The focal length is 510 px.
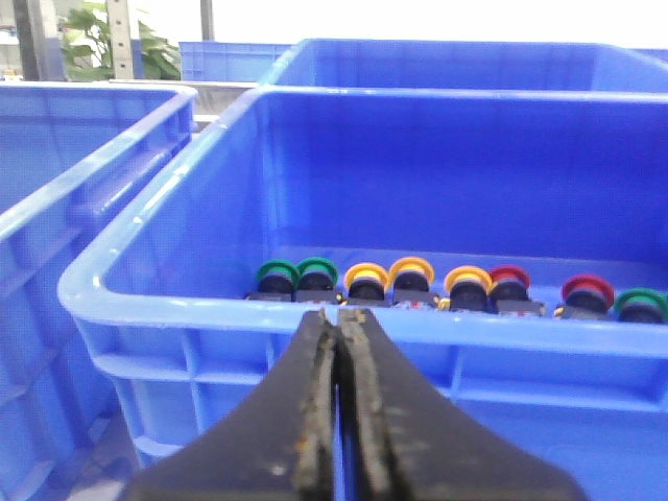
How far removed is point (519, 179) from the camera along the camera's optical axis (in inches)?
18.25

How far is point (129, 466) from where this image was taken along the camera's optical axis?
0.935 feet

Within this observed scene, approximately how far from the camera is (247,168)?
0.41 metres

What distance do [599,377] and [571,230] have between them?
341 mm

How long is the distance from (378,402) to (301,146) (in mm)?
408

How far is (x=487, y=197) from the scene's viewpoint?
0.48m

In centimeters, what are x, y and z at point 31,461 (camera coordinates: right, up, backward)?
(-14.9, -11.6, -25.4)

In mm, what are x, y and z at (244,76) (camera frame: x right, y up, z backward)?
(-211, 353, -1204)

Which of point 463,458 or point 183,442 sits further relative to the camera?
point 183,442

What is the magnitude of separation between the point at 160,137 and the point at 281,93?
115 millimetres

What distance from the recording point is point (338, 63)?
29.22 inches

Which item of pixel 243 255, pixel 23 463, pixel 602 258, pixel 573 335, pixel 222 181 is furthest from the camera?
pixel 602 258

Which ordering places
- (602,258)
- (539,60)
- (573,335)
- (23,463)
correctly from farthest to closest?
(539,60) > (602,258) > (23,463) > (573,335)

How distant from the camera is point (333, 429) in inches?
3.29

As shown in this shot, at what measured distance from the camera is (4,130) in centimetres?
47.2

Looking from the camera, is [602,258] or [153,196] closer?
[153,196]

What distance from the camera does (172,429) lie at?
208 mm

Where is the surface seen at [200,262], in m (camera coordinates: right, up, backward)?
(-0.081, -0.021, -0.310)

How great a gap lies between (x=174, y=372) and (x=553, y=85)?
701mm

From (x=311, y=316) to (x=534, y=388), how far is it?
0.11 meters

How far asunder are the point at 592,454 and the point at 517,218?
0.31 metres

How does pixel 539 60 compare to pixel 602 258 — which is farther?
pixel 539 60

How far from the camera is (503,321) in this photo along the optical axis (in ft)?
0.56
